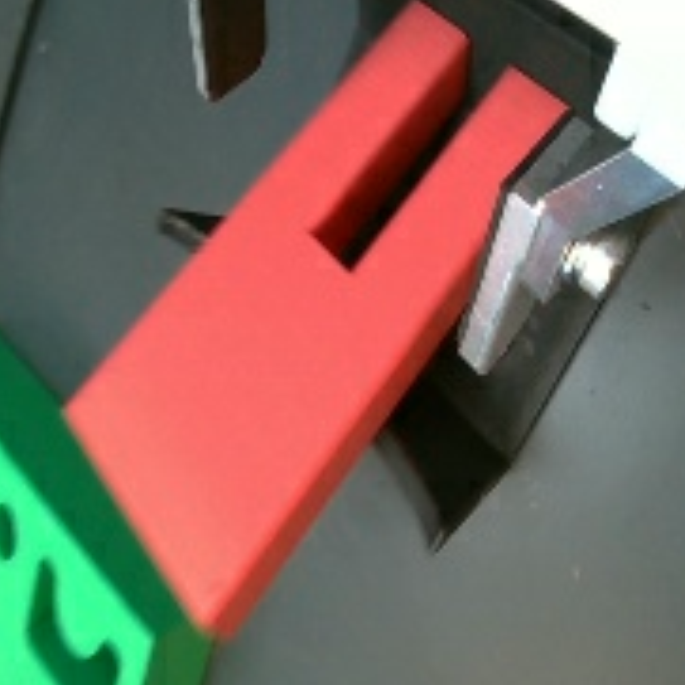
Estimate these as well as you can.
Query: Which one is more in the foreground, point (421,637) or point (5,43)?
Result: Point (421,637)
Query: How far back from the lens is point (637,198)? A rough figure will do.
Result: 99 millimetres
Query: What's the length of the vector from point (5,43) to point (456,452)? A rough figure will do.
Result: 321 millimetres
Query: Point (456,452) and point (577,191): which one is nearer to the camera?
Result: Point (577,191)
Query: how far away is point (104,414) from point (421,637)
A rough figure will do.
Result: 145 millimetres
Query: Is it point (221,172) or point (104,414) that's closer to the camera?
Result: Point (104,414)
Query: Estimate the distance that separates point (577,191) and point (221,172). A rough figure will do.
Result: 206 millimetres
